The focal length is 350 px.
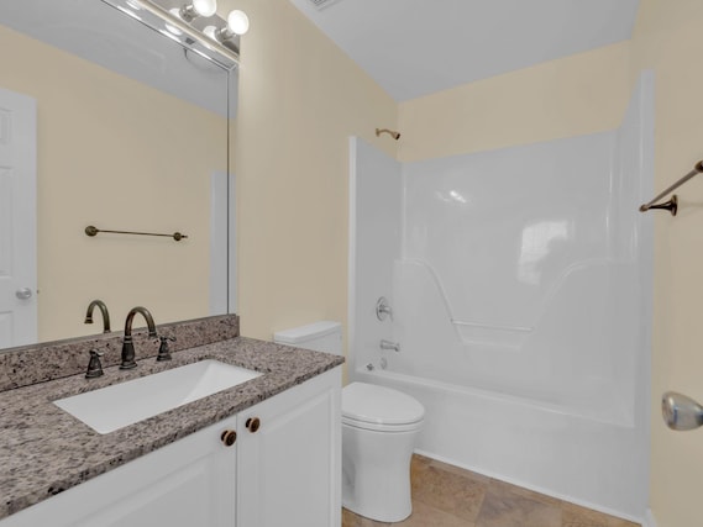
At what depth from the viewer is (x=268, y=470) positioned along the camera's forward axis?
3.11 feet

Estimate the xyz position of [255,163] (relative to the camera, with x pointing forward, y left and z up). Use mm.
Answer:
(1595, 445, 458)

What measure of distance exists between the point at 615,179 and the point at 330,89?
5.98 ft

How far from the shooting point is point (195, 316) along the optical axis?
1.36 meters

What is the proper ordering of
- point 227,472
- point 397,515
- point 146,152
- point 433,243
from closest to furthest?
1. point 227,472
2. point 146,152
3. point 397,515
4. point 433,243

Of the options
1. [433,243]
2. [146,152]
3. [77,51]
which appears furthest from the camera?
[433,243]

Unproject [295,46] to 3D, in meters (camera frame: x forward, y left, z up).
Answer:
(1.84, 0.30, 1.14)

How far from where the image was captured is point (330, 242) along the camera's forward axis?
6.97 feet

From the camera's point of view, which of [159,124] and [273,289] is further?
[273,289]

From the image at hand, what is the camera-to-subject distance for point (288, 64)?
1790 millimetres

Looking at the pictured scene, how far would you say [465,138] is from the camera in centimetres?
265

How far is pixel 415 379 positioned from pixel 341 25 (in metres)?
2.12

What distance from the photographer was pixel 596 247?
7.50 feet

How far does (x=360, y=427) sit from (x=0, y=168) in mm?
1539

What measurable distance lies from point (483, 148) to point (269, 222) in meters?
1.74

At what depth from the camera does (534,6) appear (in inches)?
73.6

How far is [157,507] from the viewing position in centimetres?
68

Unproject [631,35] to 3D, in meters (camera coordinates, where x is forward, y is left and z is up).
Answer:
(2.09, -1.58, 1.30)

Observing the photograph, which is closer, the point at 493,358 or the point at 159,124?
the point at 159,124

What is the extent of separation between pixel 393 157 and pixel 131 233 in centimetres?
215

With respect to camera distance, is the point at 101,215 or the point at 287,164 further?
the point at 287,164

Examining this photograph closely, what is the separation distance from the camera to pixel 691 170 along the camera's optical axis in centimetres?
108

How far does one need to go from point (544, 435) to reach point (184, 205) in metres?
2.04
